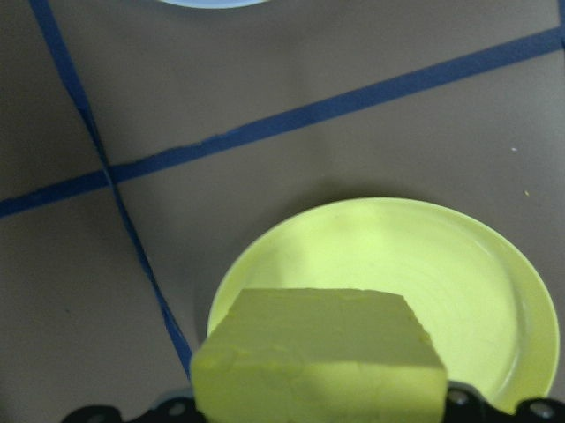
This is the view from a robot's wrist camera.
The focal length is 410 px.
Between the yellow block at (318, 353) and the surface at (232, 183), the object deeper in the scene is the surface at (232, 183).
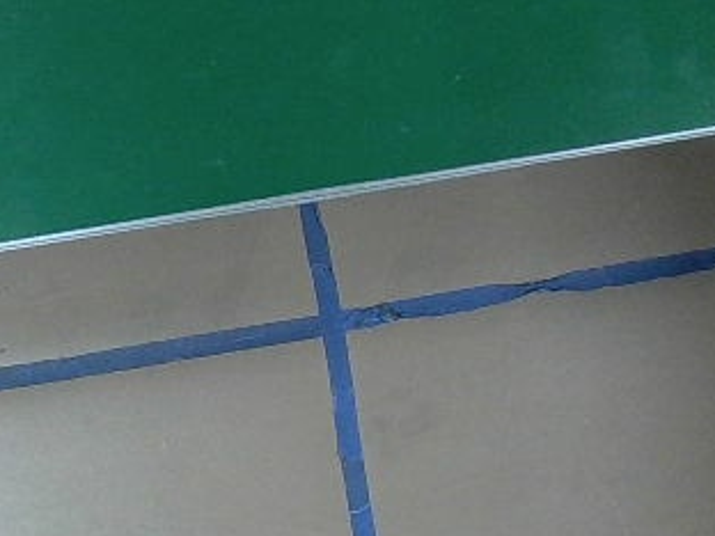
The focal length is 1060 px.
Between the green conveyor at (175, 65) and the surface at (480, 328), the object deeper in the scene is the surface at (480, 328).
